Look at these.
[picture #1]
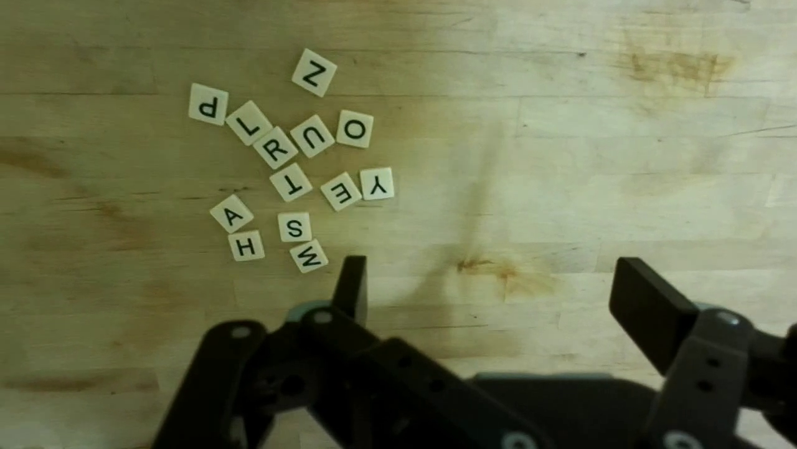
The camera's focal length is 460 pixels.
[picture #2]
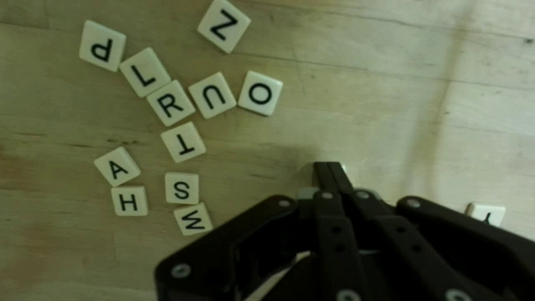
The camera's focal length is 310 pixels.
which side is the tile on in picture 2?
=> Left.
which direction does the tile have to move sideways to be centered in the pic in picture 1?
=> Right.
